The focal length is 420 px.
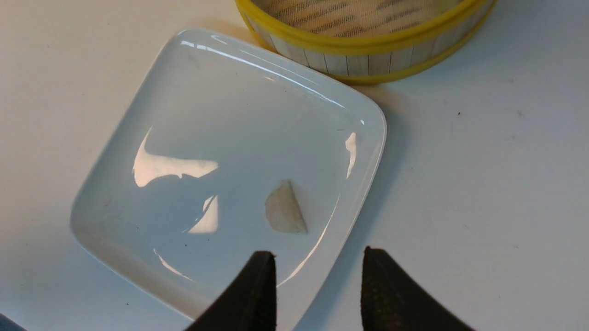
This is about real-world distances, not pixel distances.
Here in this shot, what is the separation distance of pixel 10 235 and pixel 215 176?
0.23m

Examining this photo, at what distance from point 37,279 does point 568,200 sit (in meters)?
0.49

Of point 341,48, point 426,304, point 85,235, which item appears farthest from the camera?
point 85,235

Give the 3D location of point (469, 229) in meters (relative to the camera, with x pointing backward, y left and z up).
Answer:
(-0.349, -0.138, -0.047)

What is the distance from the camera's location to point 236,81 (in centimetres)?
40.6

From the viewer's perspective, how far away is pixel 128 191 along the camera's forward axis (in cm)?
40.6

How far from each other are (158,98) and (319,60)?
0.557 feet

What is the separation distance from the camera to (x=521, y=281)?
33.5 cm

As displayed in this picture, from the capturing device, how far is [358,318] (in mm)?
350

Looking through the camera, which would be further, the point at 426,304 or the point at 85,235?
the point at 85,235

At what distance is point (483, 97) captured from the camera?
0.37m

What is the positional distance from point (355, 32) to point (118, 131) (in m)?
0.25

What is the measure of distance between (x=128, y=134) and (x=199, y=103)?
0.08 m

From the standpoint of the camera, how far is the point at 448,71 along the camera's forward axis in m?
0.38

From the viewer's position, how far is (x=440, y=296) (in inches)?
13.49

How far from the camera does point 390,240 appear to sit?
1.175 feet

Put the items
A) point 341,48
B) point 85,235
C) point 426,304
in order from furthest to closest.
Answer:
point 85,235 > point 341,48 > point 426,304

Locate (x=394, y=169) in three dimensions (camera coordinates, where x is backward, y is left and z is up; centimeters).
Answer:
(-36.9, -8.0, 0.3)

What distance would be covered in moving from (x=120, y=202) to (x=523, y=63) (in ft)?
1.29

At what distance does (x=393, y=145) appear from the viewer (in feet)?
1.23

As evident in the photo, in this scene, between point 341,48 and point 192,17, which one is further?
point 192,17

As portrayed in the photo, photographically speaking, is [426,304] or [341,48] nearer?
[426,304]

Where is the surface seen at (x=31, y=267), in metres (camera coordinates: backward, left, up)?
(-0.414, 0.269, -0.094)
